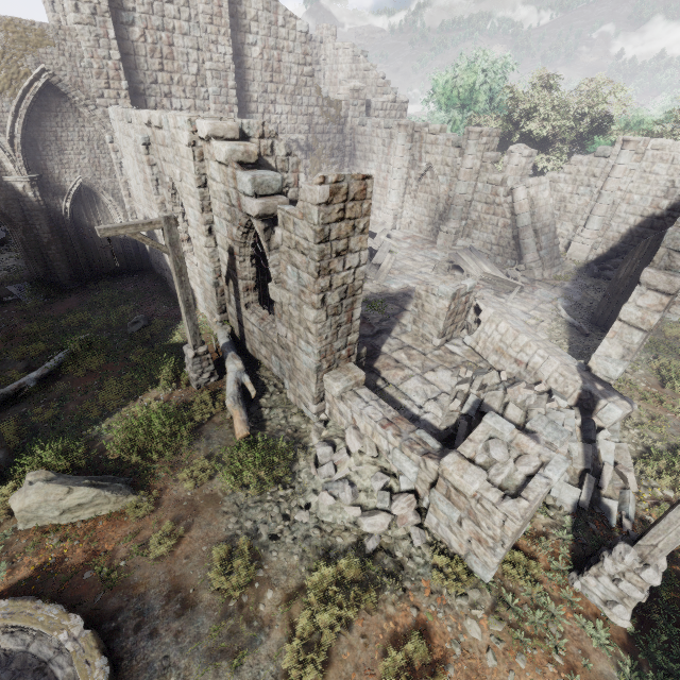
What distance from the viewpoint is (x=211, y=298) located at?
37.7ft

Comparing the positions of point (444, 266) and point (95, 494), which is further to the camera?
point (444, 266)

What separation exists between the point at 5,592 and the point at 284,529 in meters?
4.48

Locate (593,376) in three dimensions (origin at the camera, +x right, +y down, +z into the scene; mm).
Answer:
(6818, 986, 9148)

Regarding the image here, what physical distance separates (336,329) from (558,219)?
19146 mm

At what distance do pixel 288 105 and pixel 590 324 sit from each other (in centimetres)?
1943

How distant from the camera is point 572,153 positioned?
2498 cm

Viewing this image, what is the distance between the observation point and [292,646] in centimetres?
488

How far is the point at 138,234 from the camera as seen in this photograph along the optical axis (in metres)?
7.31

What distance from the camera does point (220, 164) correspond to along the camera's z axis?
8547mm

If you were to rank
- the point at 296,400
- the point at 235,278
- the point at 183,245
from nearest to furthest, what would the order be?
1. the point at 296,400
2. the point at 235,278
3. the point at 183,245

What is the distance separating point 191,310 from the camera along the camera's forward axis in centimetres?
883

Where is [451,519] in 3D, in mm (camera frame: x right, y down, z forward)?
(1883, 3036, 5766)

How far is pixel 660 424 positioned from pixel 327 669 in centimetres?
974

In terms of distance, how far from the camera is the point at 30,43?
12.5m

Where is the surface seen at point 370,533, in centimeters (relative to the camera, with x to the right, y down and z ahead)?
(56, 356, 625)

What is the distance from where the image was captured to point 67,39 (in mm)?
13125

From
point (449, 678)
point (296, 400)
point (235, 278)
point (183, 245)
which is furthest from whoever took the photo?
point (183, 245)

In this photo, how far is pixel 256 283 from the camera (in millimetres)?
10258

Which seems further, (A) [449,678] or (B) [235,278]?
(B) [235,278]

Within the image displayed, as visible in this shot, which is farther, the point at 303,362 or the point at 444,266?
the point at 444,266

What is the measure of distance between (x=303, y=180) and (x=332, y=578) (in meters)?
11.2

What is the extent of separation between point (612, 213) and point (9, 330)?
2806cm
